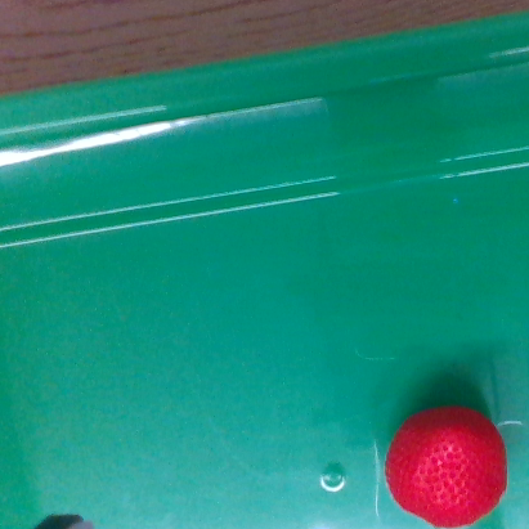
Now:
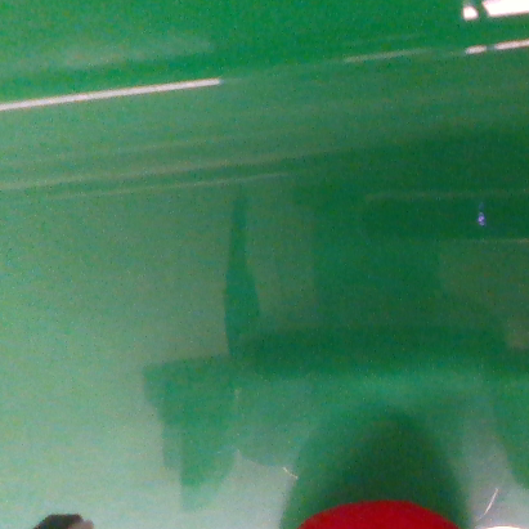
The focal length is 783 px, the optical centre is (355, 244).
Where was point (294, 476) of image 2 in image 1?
[389, 426]
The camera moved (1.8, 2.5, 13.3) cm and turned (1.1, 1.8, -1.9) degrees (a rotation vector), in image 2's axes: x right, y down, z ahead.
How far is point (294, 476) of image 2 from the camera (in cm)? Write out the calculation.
Same point in image 1: (389, 426)
Lens distortion: small
Without the rotation = (389, 426) rotated by (-1.1, -1.8, 1.9) degrees = (358, 442)
Disparity in x = 358 - 294 = 64 px
Pixels from centre = 358 - 355 = 3 px
Depth = (focal length * move right - pixels from centre * move ahead) / disparity = (783 * 1.8 - 3 * 13.3) / 64 = (1409.4 - 39.9) / 64 = 1369.5 / 64 = 21.4 cm
